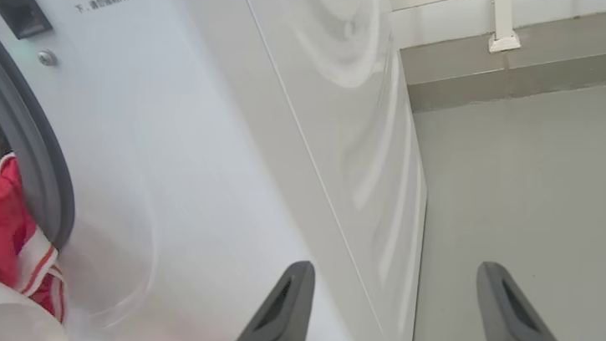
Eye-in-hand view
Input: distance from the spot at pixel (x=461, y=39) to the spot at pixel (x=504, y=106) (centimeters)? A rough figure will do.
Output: 32 centimeters
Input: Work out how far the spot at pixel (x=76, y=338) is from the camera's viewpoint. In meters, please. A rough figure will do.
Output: 0.43 meters
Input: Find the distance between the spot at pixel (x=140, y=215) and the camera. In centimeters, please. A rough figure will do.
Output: 30 centimeters
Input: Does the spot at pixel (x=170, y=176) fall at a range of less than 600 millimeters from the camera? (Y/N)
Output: Y
